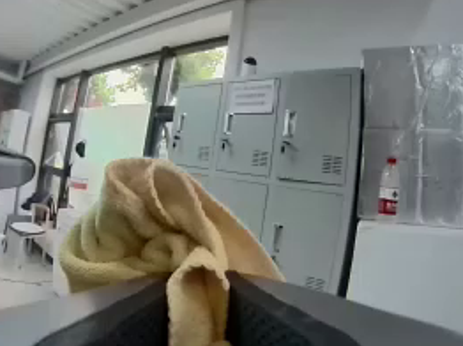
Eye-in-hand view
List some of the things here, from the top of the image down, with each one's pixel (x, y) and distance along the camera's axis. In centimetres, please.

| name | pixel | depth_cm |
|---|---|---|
| grey metal locker | [197, 108] | 136.3 |
| grey metal locker | [244, 142] | 116.4 |
| grey metal locker | [313, 143] | 97.8 |
| red-capped plastic bottle | [389, 179] | 81.5 |
| grey metal locker | [246, 200] | 110.6 |
| grey metal locker | [303, 228] | 94.6 |

